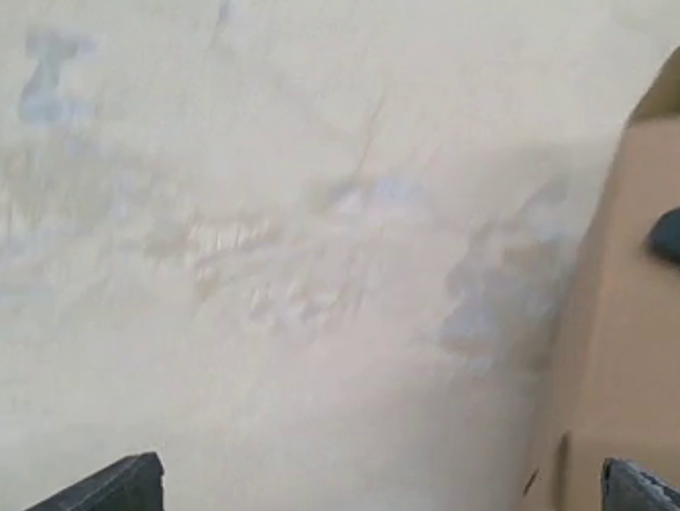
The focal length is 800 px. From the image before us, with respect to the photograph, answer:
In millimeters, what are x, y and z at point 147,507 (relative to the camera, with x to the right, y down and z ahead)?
(-34, 45, 141)

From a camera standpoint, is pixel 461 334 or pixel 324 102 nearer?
pixel 461 334

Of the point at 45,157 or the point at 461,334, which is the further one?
the point at 45,157

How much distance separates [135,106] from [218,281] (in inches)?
3.97

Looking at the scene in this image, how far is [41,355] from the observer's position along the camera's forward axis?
1.033ft

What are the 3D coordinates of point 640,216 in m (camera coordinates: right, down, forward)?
(0.085, -0.011, 0.219)

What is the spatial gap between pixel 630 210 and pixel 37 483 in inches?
8.78

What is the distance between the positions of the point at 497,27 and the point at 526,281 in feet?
0.523

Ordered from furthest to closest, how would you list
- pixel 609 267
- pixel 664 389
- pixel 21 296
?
pixel 21 296, pixel 609 267, pixel 664 389

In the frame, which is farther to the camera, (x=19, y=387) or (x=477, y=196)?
(x=477, y=196)

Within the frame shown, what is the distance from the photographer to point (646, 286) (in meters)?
0.203

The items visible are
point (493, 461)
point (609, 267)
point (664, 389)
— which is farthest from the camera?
point (493, 461)

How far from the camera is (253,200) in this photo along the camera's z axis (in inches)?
14.24

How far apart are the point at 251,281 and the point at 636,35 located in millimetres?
266

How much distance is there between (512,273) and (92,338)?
0.586 feet

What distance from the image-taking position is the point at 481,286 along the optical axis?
348 mm

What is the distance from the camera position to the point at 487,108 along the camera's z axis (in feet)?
1.329

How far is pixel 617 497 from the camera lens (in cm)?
12.8

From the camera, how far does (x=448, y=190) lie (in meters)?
0.375

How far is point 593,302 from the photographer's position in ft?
0.675

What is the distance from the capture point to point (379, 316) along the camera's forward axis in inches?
13.22

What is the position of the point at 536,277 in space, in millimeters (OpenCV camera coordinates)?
(89, 10, 353)

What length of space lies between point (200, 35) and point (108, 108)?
0.063m
